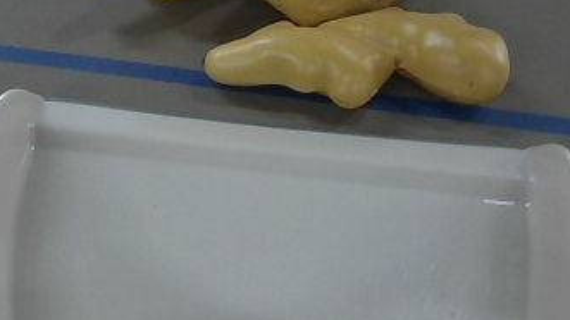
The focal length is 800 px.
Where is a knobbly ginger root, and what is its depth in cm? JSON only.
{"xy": [345, 57], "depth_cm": 35.1}
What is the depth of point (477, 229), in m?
0.319
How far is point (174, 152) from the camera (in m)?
0.348
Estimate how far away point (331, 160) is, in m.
0.340
